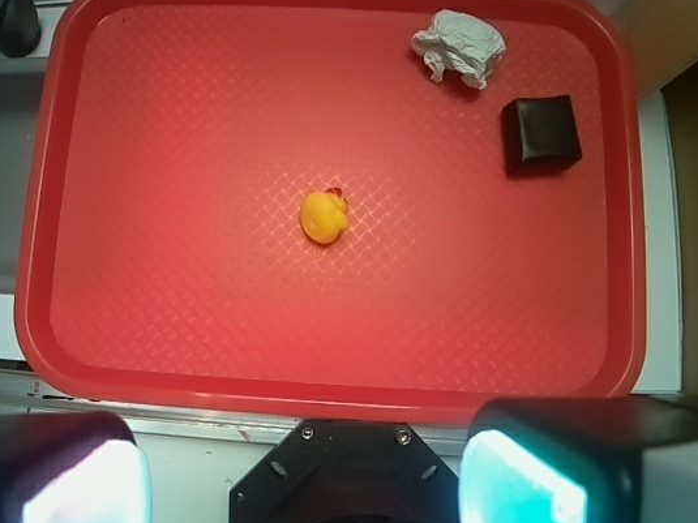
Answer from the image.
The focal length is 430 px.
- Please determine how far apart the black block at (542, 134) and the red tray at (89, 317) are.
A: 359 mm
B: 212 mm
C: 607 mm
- A: 359 mm
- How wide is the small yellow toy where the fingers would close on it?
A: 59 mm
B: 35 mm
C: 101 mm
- B: 35 mm
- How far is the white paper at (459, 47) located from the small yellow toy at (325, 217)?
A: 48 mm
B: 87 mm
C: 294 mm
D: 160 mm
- D: 160 mm
